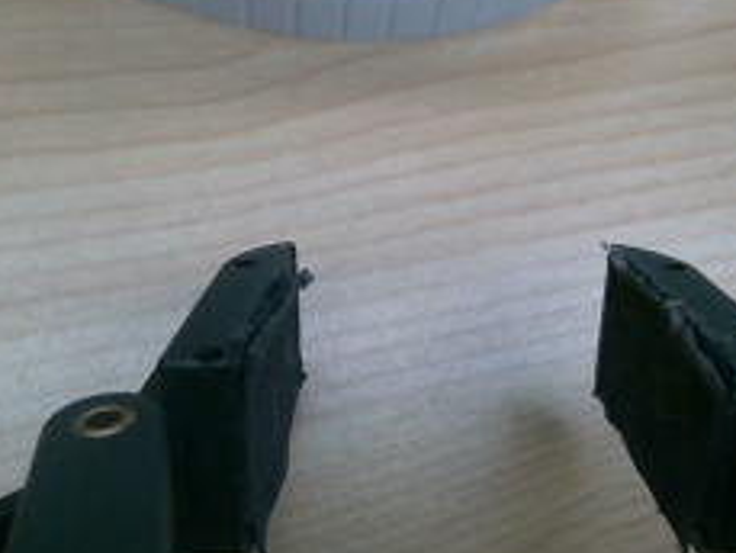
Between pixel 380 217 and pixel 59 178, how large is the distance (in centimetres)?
5.8

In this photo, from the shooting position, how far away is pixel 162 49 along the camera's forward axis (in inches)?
5.66

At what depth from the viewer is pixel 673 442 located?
78 mm

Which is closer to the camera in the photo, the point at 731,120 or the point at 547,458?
the point at 547,458

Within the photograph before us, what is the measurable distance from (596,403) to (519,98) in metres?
0.069

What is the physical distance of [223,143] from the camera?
5.26 inches

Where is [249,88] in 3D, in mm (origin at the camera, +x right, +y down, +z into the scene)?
(-24, -38, 141)

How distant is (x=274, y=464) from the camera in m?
0.083

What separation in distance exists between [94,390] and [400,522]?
0.050 metres

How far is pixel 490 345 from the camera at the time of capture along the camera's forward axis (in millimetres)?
119

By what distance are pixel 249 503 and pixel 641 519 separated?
66 millimetres

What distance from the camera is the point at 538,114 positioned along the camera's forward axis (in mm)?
148

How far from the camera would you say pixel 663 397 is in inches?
3.15

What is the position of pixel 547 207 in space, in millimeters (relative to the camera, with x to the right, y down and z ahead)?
(35, -14, 136)

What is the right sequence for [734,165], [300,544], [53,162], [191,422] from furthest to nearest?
[734,165], [53,162], [300,544], [191,422]

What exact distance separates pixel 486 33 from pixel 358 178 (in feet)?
0.177

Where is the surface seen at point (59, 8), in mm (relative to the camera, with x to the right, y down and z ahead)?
(-65, -56, 146)

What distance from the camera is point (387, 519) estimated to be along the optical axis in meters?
0.103

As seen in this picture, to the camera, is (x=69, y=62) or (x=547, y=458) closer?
(x=547, y=458)

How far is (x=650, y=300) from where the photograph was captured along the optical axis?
0.083 meters

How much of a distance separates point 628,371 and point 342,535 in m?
0.046

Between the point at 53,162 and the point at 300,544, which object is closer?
the point at 300,544

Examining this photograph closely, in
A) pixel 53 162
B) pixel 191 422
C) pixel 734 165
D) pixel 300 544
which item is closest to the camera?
pixel 191 422
